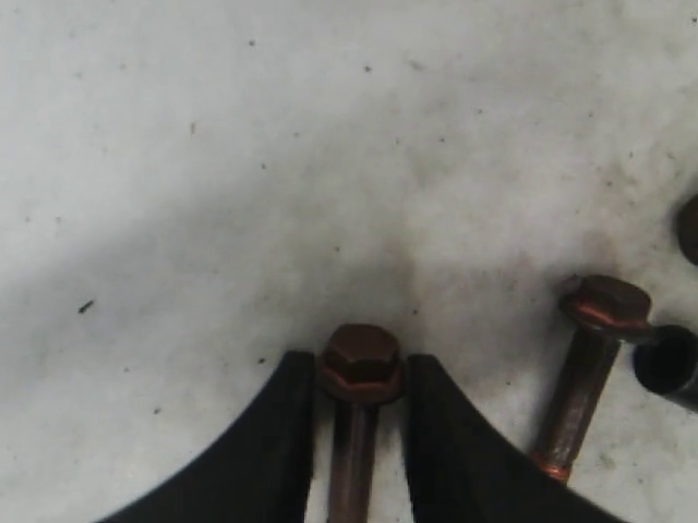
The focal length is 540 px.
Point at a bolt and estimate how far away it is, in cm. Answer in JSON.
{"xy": [609, 309], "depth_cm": 11.5}
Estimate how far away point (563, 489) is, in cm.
6.9
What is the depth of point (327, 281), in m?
0.12
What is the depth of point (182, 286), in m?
0.11
